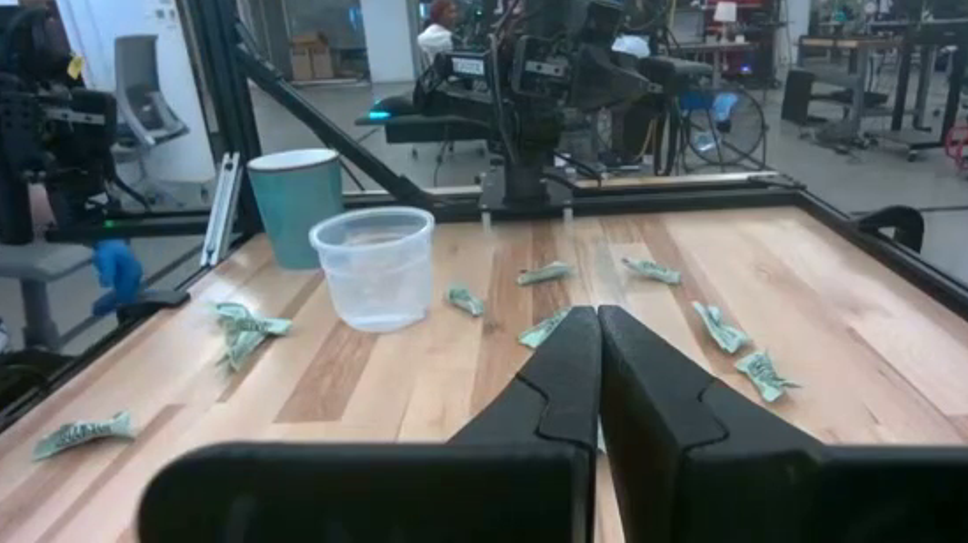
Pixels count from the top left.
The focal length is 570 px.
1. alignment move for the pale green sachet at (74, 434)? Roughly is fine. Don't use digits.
left: thirty-one centimetres and down: twenty centimetres
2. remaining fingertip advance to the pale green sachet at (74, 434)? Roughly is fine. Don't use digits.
twenty centimetres
